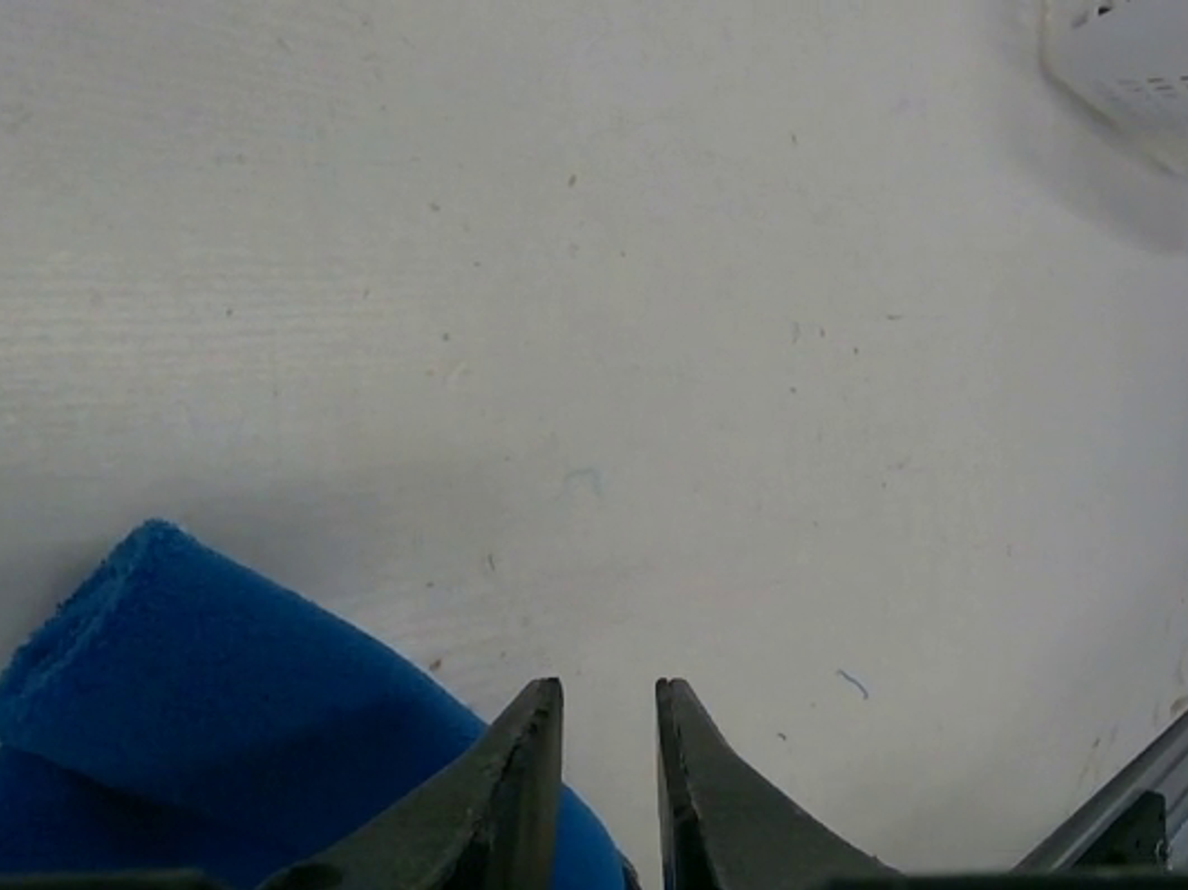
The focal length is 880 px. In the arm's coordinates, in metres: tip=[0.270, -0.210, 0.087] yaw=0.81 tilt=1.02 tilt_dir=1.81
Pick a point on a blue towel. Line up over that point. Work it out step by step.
Blue towel: at (200, 721)
Where the gripper would land: (399, 634)
Offset right in the image ≈ -0.055 m
Offset up in the image ≈ -0.005 m
Image right, in the arm's axes = (cos(yaw), sin(yaw)) = (cos(0.81), sin(0.81)) = (0.689, 0.724)
Image up, in the arm's axes = (-sin(yaw), cos(yaw)) = (-0.724, 0.689)
Move = offset right × image right + offset up × image up = -0.055 × (0.689, 0.724) + (-0.005) × (-0.724, 0.689) = (-0.034, -0.043) m
Target = tip + move = (0.270, -0.210) + (-0.034, -0.043) = (0.236, -0.253) m
Length of the move = √((-0.034)² + (-0.043)²) = 0.055 m
Already lined up (within 0.02 m)? 0.055 ≥ 0.02, so no
